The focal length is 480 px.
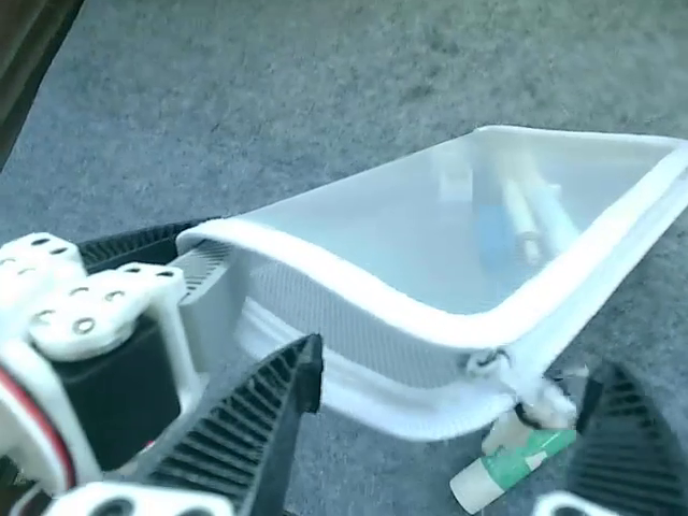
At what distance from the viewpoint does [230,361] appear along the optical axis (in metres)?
0.345

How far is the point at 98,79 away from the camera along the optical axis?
483 millimetres

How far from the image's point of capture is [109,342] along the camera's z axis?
0.359 ft

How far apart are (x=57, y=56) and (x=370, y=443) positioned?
0.519 m

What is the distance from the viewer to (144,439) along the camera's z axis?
0.406 ft

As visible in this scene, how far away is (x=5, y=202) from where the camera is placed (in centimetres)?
49.3

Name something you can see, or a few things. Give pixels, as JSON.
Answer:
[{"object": "mesh pouch", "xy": [429, 238]}]

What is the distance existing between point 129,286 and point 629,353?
0.240 m

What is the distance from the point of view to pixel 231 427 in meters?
0.095

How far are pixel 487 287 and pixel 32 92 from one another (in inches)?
20.76

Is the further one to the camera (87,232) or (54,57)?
(54,57)

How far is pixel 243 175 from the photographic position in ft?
1.259

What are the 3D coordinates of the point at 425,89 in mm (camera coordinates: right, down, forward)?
(48, -118, 339)

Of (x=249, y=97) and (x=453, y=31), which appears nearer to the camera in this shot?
(x=453, y=31)

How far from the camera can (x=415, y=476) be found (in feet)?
0.907

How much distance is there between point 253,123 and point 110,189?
0.502ft

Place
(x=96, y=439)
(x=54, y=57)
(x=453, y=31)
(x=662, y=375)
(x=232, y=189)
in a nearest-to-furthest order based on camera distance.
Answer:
1. (x=96, y=439)
2. (x=662, y=375)
3. (x=453, y=31)
4. (x=232, y=189)
5. (x=54, y=57)

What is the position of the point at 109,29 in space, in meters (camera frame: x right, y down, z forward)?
(-0.252, -0.234, 0.496)
